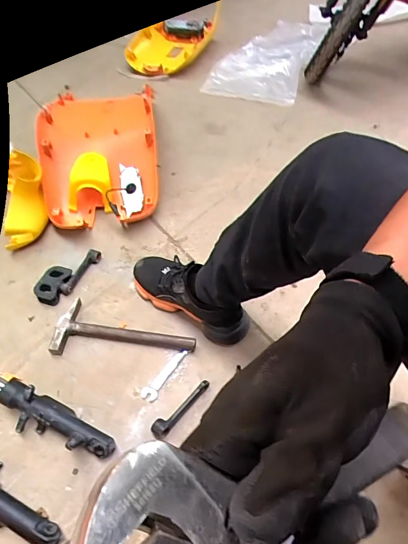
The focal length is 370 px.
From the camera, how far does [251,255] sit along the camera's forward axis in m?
0.485

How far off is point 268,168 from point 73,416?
805 mm

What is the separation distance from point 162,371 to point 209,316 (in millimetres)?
139

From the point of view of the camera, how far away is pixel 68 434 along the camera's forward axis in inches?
23.84

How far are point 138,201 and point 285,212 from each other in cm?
63.6

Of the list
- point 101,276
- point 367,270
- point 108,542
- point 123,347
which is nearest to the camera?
point 108,542

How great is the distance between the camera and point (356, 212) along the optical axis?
0.324m

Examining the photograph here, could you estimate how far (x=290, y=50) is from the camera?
1.615 metres

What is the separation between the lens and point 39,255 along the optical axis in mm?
909

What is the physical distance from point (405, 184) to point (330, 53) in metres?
1.119

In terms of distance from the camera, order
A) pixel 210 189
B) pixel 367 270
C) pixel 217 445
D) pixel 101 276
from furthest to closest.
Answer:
pixel 210 189 → pixel 101 276 → pixel 367 270 → pixel 217 445

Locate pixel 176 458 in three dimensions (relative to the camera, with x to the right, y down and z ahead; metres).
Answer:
(-0.010, 0.072, 0.143)

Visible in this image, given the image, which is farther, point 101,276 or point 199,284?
point 101,276

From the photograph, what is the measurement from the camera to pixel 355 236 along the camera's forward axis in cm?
32.9

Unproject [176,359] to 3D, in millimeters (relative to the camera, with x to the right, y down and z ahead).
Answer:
(-52, 167, 712)

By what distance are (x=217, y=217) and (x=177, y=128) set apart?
1.314 feet

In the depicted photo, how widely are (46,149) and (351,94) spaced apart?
1044mm

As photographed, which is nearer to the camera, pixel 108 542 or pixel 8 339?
pixel 108 542

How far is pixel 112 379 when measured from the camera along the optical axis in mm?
698

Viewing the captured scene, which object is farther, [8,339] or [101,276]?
[101,276]

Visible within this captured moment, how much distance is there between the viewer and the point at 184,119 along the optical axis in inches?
47.84

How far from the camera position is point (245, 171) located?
1.100 metres

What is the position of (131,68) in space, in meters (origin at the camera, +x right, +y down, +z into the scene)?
(-0.294, -0.830, 1.518)
